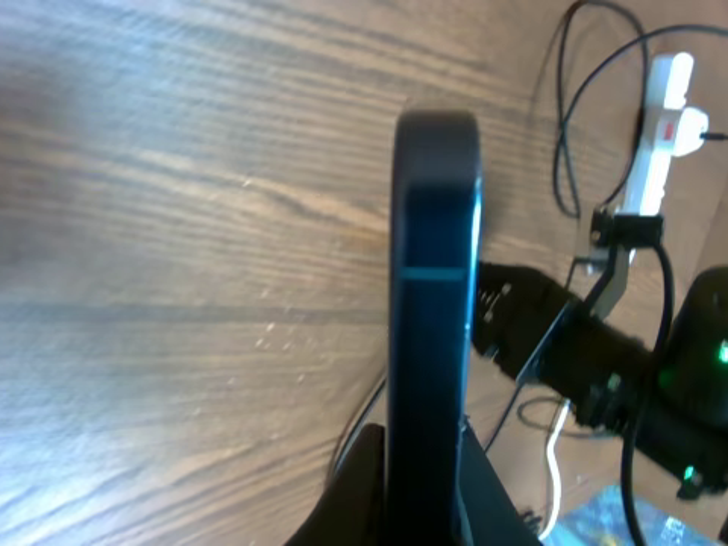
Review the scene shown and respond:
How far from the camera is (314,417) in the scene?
346 millimetres

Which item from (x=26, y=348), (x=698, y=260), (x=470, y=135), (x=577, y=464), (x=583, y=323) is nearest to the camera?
(x=470, y=135)

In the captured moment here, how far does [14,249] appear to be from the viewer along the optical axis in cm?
20.7

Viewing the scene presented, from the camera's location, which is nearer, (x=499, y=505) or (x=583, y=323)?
(x=499, y=505)

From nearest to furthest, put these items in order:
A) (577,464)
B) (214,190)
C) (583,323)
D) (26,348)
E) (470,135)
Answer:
(470,135), (26,348), (214,190), (583,323), (577,464)

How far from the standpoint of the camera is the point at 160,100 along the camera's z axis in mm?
225

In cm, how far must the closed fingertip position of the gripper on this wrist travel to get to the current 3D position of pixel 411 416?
4.0

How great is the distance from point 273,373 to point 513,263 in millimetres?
254

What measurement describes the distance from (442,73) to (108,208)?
8.74 inches

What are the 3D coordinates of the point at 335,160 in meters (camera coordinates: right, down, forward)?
(-0.016, -0.067, 0.295)

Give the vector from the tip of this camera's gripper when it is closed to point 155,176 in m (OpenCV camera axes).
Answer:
(-0.101, -0.078, 0.138)

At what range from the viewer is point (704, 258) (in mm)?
884

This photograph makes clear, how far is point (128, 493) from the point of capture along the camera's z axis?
0.272 metres

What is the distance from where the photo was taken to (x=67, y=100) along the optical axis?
203mm

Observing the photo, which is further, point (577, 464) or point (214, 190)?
point (577, 464)

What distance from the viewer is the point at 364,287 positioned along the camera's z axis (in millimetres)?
341

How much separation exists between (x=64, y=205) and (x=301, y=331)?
0.149 m

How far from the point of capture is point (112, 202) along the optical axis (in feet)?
0.738

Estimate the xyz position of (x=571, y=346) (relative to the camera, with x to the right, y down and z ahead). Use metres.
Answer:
(0.128, 0.045, 0.295)

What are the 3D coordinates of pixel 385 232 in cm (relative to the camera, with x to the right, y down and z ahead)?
(1.6, -2.8, 33.8)

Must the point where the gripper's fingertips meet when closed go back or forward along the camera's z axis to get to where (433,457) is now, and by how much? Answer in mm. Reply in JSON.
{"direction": "back", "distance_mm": 34}

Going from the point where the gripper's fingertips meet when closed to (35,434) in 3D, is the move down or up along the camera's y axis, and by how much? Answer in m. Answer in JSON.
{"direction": "down", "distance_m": 0.040}

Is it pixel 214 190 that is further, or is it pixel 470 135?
pixel 214 190

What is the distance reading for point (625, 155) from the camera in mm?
549

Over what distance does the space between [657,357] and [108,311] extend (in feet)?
0.937

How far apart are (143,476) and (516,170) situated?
351 mm

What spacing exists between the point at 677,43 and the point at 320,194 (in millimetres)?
522
